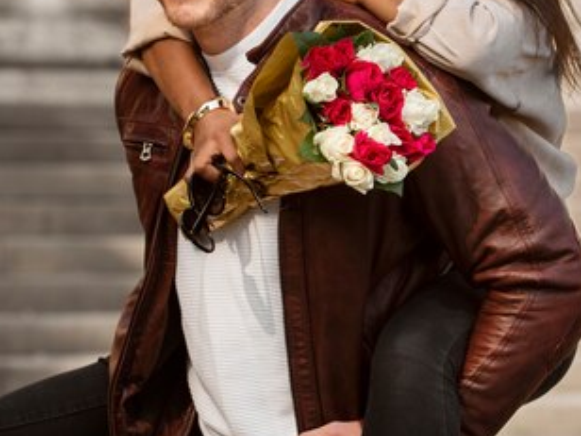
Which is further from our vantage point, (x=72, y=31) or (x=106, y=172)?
(x=72, y=31)

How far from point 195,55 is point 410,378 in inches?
27.9

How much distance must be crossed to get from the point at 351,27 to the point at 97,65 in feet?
56.8

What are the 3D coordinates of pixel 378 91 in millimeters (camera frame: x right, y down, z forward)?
(117, -168, 4662)

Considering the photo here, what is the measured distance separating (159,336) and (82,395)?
220 millimetres

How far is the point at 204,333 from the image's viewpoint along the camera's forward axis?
4.90 meters

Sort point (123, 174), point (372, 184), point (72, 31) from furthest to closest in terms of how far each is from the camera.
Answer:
point (72, 31) → point (123, 174) → point (372, 184)

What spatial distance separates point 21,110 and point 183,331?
14.4 m

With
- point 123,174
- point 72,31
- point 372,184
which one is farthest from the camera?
point 72,31

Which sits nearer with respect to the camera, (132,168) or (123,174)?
(132,168)

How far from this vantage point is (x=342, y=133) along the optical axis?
15.1ft

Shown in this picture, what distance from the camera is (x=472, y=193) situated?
473 cm

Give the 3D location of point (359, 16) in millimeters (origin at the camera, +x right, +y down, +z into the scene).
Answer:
(98, -288, 4989)

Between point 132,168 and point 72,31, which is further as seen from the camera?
point 72,31

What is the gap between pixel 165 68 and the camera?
198 inches

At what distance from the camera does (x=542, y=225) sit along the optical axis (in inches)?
187

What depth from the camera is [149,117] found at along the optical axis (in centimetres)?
509

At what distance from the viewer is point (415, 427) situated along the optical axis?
4.57 metres

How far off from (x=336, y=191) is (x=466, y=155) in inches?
7.4

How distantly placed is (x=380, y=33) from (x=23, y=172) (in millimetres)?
13253

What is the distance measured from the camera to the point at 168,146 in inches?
197

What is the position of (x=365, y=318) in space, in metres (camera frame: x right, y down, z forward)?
(0.10, 0.14, 4.80)

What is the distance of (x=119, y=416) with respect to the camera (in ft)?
16.8
